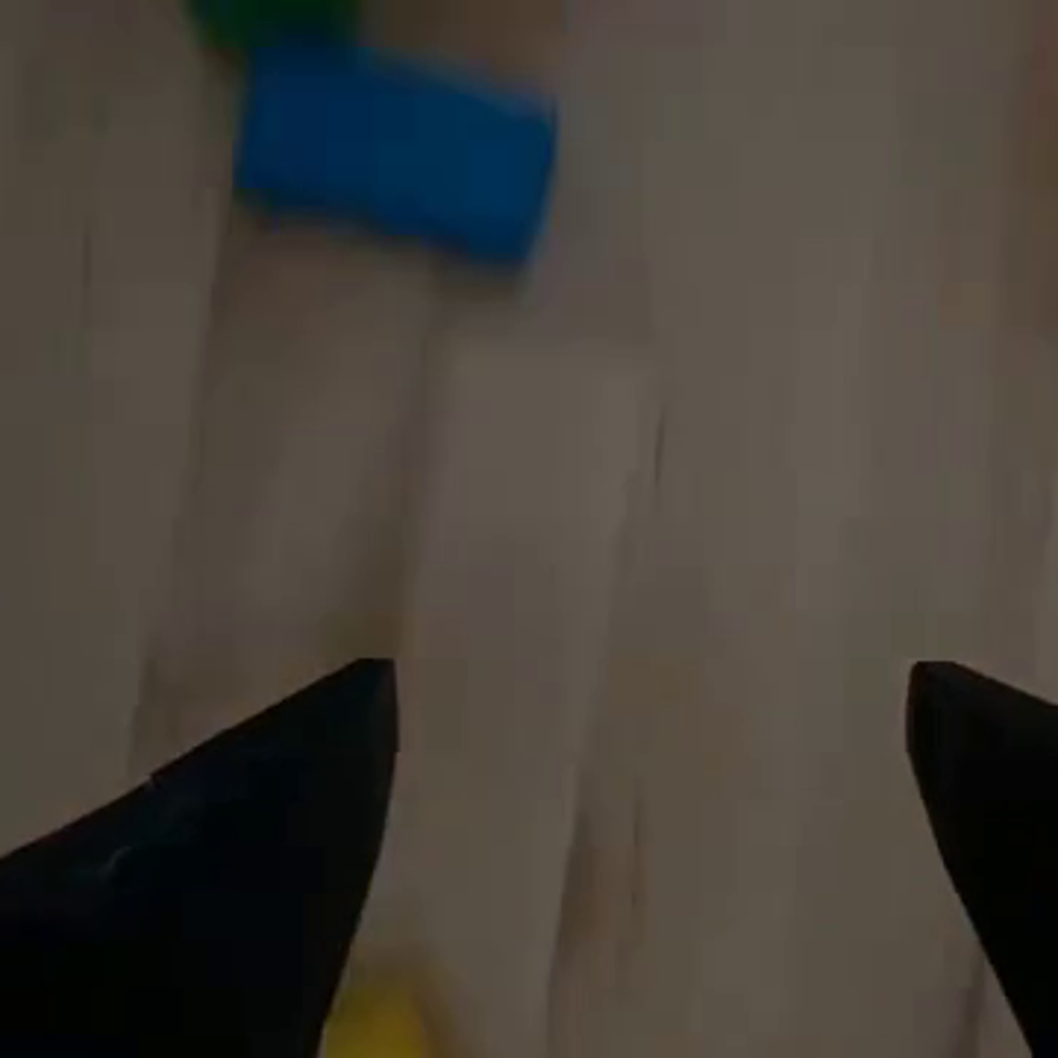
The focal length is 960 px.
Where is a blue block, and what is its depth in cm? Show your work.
Pixel: (389, 145)
Edges: (244, 111), (547, 184)
Apparent size = sqrt((547 - 244)^2 + (184 - 111)^2) = 312 px
True size: about 6.0 cm
Distance from the camera = focal length * true size / apparent size = 960 * 6.0 / 312 = 18.5 cm
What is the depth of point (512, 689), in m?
0.197
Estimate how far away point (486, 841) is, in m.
0.196
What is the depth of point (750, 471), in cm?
20.2
